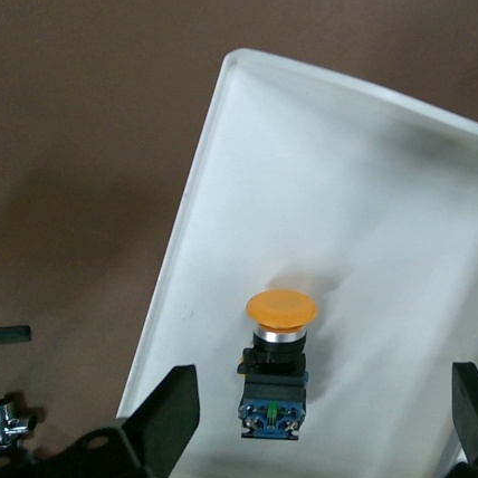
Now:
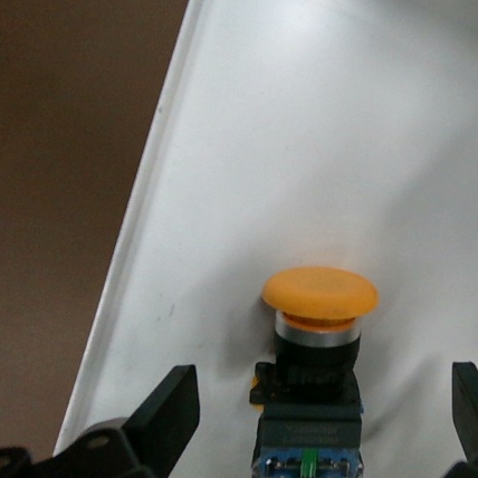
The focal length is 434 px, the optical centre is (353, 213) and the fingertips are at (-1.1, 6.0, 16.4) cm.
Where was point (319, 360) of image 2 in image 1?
[278, 349]
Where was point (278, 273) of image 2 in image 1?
[257, 294]
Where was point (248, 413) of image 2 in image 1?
[238, 379]
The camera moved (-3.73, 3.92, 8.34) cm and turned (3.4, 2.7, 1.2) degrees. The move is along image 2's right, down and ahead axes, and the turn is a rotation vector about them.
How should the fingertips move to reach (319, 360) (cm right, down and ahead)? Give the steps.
Same point in image 1: (278, 349)
Lens distortion: small
Corrected for the turn = (278, 349) rotated by (-3.4, -2.7, -1.2) degrees = (258, 381)
Shift in x = 258 − 319 = -61 px
Pixels from centre = 258 − 353 = -95 px
Depth = (focal length × move right − pixels from centre × move ahead) ÷ shift = (434 × (-3.73) − (-95) × 8.34) ÷ (-61) = (-1618.82 − (-792.3)) ÷ (-61) = -826.52 ÷ (-61) = 13.5 cm
Right of the camera = (x − centre x) × depth ÷ focal length = (319 − 353) × 13.5 ÷ 434 = -1.1 cm
Down from the camera = (y − centre y) × depth ÷ focal length = (360 − 213) × 13.5 ÷ 434 = 4.6 cm
From the fingertips = (right, down, depth) − fingertips = (-1.1, 4.6, 13.5) − (-1.1, 6.0, 16.4) = (0.0, -1.4, -2.9) cm
Between the fingers? maybe
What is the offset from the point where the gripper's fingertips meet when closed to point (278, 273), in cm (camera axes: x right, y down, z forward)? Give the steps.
Same point in image 1: (257, 294)
Lens distortion: small
Corrected for the turn = (257, 294) rotated by (-3.4, -2.7, -1.2) degrees = (236, 324)
Shift in y = 324 − 273 = 51 px
Pixels from centre = 324 − 213 = 111 px
Depth = (focal length × move down − pixels from centre × move ahead) ÷ shift = (434 × 3.92 − 111 × 8.34) ÷ 51 = (1701.28 − 925.74) ÷ 51 = 775.54 ÷ 51 = 15.2 cm
Right of the camera = (x − centre x) × depth ÷ focal length = (278 − 353) × 15.2 ÷ 434 = -2.6 cm
Down from the camera = (y − centre y) × depth ÷ focal length = (273 − 213) × 15.2 ÷ 434 = 2.1 cm
From the fingertips = (right, down, depth) − fingertips = (-2.6, 2.1, 15.2) − (-1.1, 6.0, 16.4) = (-1.5, -3.9, -1.2) cm
Between the fingers? no
